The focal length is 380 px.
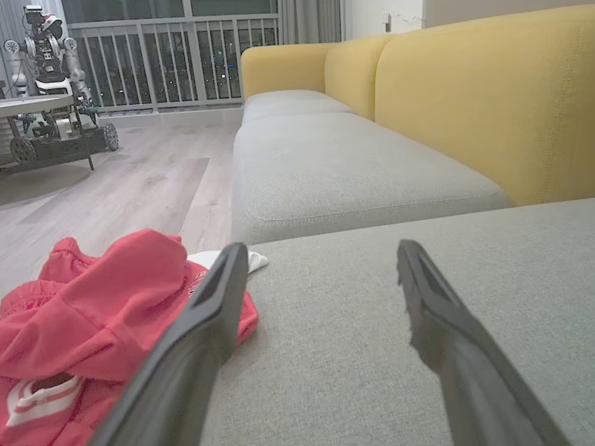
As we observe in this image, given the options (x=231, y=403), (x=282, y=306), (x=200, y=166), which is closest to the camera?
(x=231, y=403)

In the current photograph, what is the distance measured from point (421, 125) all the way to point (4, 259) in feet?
5.002

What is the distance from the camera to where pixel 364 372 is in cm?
28.3

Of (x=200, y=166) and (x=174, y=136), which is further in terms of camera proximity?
(x=174, y=136)

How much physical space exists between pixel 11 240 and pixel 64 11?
123.98 inches

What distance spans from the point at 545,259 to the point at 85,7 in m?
4.483

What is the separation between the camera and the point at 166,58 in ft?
12.419

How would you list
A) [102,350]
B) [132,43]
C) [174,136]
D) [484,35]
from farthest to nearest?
[132,43]
[174,136]
[484,35]
[102,350]

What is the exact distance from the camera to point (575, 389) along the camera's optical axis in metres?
0.250

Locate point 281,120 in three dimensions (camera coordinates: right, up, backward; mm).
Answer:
(-59, 396, -1459)

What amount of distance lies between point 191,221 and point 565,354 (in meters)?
1.439

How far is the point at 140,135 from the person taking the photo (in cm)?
340.8

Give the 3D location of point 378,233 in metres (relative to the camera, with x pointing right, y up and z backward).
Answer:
(0.112, -0.015, -0.510)

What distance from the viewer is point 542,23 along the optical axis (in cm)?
71.0

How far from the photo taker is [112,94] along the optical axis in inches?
152.81

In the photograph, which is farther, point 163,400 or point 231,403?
point 231,403

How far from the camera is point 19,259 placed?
136.6 cm

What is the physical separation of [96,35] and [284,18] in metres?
1.834

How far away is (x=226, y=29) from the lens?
371.5 cm

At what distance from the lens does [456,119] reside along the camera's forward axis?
991 millimetres

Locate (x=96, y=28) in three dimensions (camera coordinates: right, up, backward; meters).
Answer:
(-1.929, 1.873, -3.665)

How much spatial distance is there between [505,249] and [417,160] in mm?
486

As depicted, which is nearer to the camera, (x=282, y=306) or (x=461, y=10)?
(x=282, y=306)
